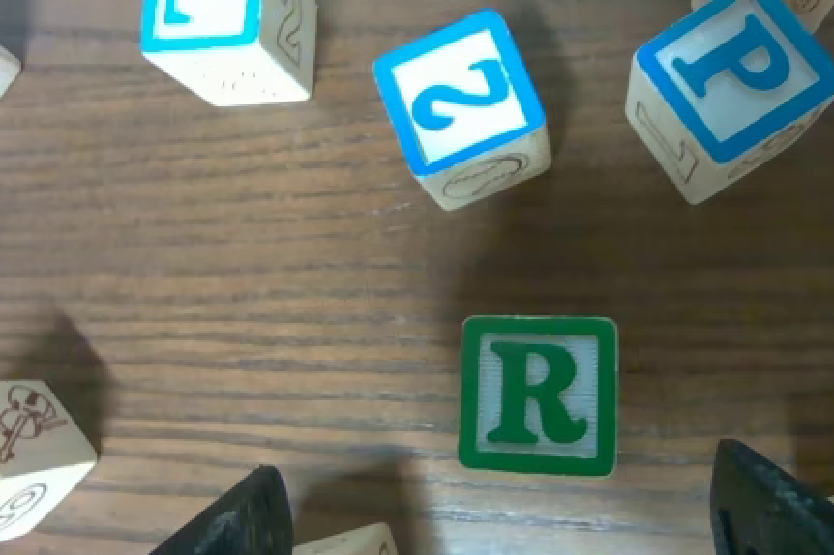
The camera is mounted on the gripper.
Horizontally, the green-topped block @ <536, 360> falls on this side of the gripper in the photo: right
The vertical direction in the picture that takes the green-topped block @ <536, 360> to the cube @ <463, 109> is up.
